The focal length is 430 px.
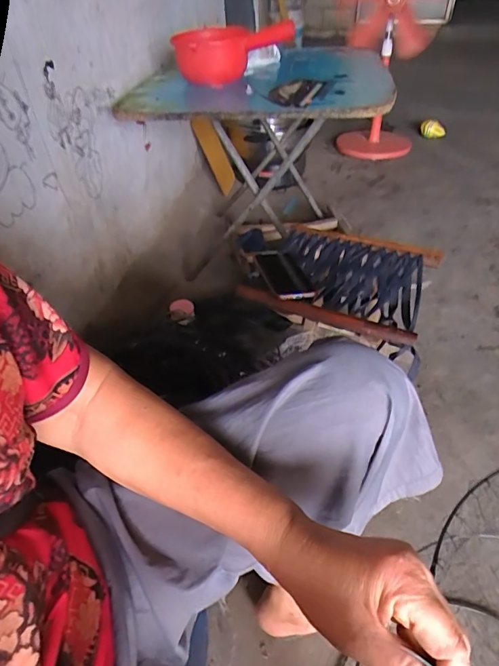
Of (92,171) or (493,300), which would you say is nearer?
(92,171)

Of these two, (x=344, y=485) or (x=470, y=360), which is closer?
(x=344, y=485)

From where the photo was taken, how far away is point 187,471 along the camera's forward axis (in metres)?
0.32

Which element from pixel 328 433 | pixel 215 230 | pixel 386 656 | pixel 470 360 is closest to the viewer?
pixel 386 656

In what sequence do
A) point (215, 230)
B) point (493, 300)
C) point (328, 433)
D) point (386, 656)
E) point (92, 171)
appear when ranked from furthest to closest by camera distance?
point (215, 230) → point (493, 300) → point (92, 171) → point (328, 433) → point (386, 656)

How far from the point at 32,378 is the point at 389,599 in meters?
0.26

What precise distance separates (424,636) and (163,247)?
115.4 cm

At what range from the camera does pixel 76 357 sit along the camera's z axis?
12.94 inches

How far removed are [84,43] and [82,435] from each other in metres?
0.82

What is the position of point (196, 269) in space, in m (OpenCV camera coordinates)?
(-0.149, -0.180, 1.229)

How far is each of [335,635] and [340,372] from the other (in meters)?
0.18

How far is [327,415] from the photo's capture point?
1.150 ft

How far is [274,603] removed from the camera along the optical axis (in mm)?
562

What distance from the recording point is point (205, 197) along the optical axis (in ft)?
5.01

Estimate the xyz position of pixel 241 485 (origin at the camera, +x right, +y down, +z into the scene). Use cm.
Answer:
(-0.6, 10.9, 30.9)

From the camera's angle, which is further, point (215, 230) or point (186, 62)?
point (215, 230)

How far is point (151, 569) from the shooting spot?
14.13 inches

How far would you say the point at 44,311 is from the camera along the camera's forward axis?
31.7 centimetres

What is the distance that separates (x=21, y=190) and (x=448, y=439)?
87.9 centimetres

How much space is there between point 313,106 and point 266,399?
68.0 cm

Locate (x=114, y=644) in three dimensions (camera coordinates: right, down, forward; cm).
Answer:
(-10.1, 23.4, 32.5)

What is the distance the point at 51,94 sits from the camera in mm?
740

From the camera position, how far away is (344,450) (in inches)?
13.80
